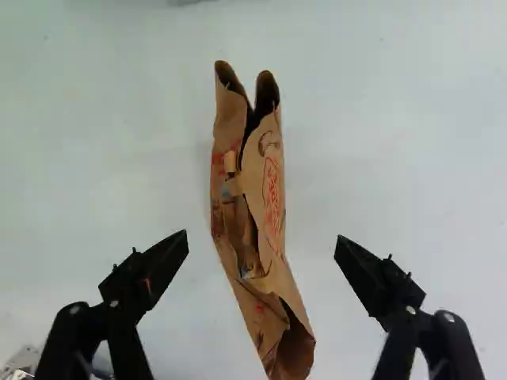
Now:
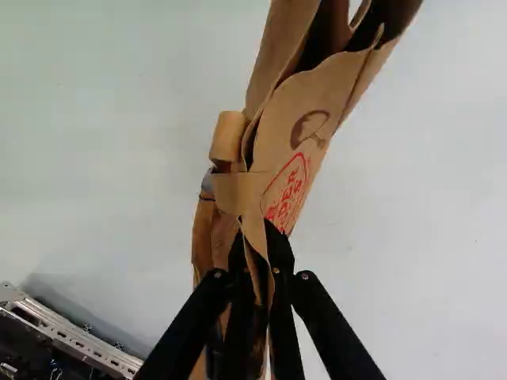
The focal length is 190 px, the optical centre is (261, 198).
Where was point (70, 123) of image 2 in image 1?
[68, 178]
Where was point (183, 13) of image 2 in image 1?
[160, 53]
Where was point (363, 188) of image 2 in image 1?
[371, 191]
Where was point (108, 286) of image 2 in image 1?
hidden
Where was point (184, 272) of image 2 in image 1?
[201, 307]
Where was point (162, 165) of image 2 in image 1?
[162, 203]
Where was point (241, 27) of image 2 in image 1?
[218, 54]
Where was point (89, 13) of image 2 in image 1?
[70, 70]
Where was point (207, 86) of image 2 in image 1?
[194, 118]
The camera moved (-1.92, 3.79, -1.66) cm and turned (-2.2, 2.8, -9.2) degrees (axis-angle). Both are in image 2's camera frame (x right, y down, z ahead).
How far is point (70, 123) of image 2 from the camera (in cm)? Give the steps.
Match in image 1: (68, 178)
Lens distortion: too large to triangulate
Estimated depth ~ 44.3 cm
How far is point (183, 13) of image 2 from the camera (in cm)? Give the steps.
Match in image 1: (160, 53)
Lens distortion: too large to triangulate
Estimated depth ~ 44.9 cm
